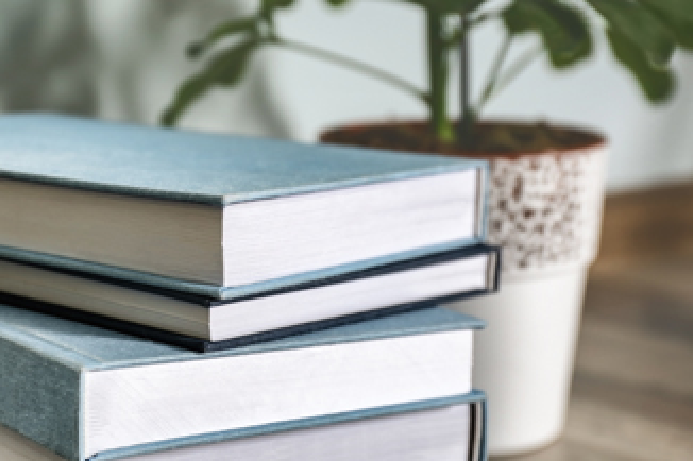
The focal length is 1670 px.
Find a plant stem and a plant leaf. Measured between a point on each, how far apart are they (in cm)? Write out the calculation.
Plant stem: at (349, 64), depth ≈ 78.6 cm
Plant leaf: at (211, 77), depth ≈ 73.5 cm
Gap in the image plane ≈ 6.6 cm
Depth gap = 78.6 - 73.5 = 5.1 cm
Distance = √(gap in the image plane² + depth gap²) = √(6.6² + 5.1²) = 8.3 cm
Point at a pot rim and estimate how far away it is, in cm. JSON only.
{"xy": [485, 156], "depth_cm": 65.9}
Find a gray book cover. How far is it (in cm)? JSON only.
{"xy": [126, 158], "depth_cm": 58.5}
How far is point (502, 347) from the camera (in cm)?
66.7
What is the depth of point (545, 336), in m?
0.673
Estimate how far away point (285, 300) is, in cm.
54.1
